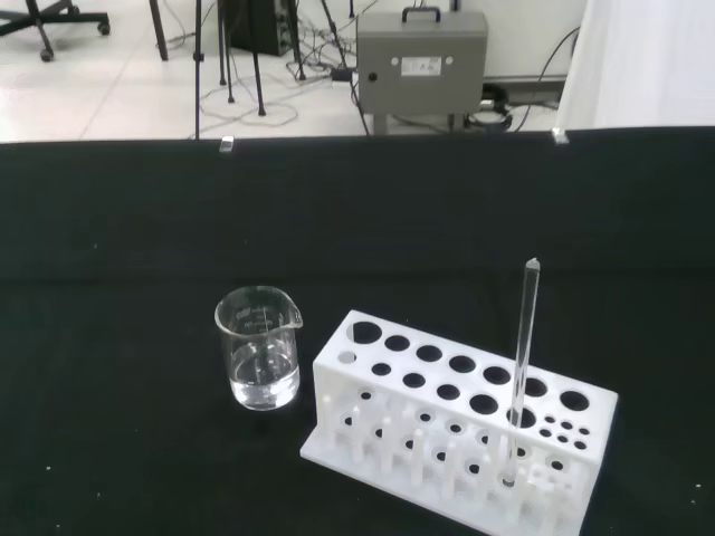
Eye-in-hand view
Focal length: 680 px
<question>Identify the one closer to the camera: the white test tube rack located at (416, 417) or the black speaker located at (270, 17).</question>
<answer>The white test tube rack</answer>
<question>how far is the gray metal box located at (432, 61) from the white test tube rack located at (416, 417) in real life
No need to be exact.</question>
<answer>~200 cm</answer>
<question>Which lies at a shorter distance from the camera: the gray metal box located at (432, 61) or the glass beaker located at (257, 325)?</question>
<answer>The glass beaker</answer>
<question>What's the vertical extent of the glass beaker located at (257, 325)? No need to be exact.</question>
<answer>~10 cm</answer>
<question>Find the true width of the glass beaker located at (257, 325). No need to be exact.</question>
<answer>~6 cm</answer>
